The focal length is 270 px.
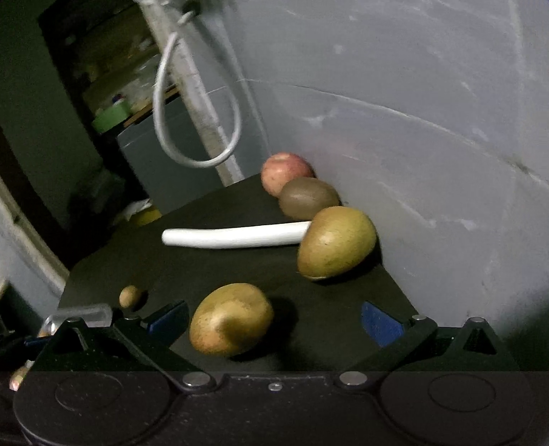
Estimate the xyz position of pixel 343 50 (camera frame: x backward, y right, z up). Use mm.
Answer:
(-134, 41, 106)

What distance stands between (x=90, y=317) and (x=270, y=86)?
412 millimetres

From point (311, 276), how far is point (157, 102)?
43.7 cm

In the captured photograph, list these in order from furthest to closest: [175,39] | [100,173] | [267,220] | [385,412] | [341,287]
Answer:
[100,173] → [175,39] → [267,220] → [341,287] → [385,412]

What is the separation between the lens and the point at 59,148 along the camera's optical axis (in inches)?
51.84

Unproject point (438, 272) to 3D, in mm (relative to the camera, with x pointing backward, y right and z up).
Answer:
(-137, 98, -28)

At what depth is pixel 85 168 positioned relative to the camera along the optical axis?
4.990 ft

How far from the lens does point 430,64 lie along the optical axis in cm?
7.8

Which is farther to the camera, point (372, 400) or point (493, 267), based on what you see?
point (493, 267)

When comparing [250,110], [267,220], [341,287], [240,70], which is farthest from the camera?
[250,110]

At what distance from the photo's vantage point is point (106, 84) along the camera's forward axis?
1427 mm

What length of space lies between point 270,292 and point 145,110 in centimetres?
99.4

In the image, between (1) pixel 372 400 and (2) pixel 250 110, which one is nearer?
(1) pixel 372 400

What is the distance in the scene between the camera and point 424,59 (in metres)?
0.08

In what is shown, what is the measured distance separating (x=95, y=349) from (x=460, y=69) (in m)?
0.15

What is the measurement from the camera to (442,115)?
8.8cm

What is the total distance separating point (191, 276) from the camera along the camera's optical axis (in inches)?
11.48

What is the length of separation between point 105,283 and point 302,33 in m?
0.40

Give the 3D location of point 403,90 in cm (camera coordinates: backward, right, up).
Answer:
(-10.4, 6.1, 6.4)

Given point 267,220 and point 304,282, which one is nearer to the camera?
point 304,282

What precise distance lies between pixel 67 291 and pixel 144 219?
1.27 meters

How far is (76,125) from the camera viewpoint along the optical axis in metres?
1.42

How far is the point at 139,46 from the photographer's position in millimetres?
1363
